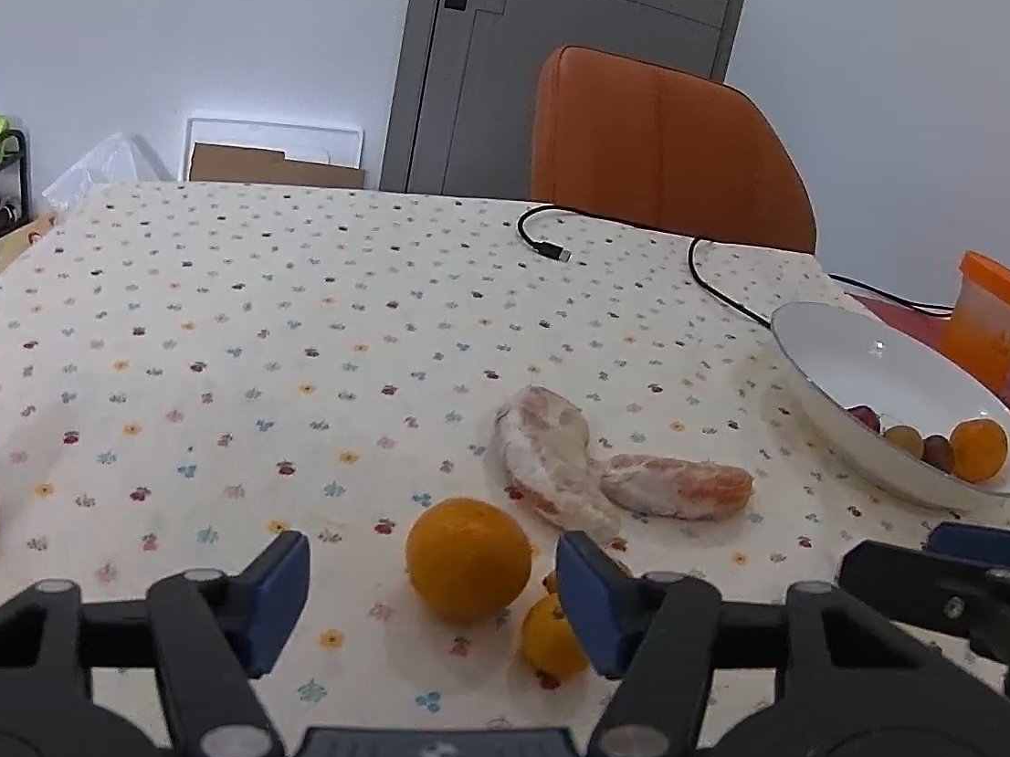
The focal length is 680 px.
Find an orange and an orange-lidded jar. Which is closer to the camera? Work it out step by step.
Orange: at (467, 551), depth: about 19.7 cm
Orange-lidded jar: at (999, 308), depth: about 44.8 cm
Compare the depths: 19.7 < 44.8
Answer: orange
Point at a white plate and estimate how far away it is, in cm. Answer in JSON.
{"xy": [846, 362], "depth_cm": 41.6}
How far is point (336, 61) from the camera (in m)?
1.598
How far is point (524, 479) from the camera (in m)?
0.259
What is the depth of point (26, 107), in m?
1.512
